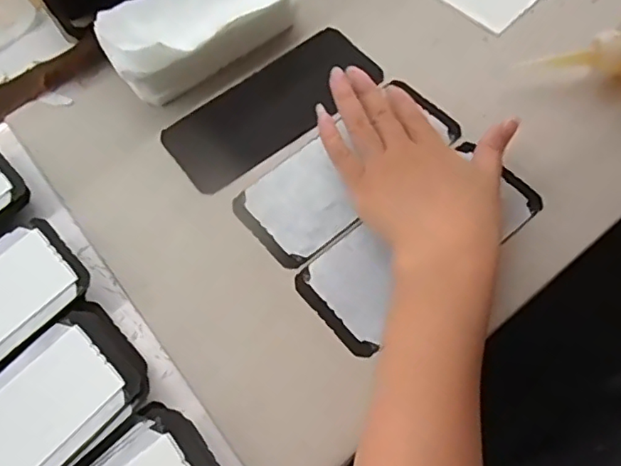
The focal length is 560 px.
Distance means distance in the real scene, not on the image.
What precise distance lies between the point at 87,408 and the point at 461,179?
25.7 centimetres

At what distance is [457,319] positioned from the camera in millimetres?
292

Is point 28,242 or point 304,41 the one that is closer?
point 28,242

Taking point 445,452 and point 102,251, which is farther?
point 102,251

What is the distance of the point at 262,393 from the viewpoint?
1.106ft

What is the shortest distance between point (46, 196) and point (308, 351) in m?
0.222

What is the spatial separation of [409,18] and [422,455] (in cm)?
33.0

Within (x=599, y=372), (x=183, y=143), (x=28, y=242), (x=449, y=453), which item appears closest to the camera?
(x=449, y=453)

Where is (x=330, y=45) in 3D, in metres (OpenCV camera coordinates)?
(0.016, -0.153, 0.451)

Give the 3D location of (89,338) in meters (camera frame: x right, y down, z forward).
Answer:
(-0.134, 0.064, 0.332)

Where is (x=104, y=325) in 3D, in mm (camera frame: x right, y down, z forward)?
(-129, 58, 344)

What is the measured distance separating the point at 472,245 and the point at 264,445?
16.4 cm

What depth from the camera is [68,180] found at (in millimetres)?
405

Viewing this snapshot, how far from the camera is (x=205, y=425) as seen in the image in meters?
0.328

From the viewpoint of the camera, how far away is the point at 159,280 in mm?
374

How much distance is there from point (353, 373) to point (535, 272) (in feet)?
0.444

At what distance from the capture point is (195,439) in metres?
0.311

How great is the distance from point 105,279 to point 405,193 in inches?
8.14

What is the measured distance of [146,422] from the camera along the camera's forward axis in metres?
0.311

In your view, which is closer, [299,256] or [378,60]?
[299,256]

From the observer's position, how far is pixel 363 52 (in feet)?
1.447

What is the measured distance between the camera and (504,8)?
447 mm

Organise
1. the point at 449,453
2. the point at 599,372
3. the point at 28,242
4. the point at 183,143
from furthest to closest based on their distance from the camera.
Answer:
the point at 599,372
the point at 183,143
the point at 28,242
the point at 449,453
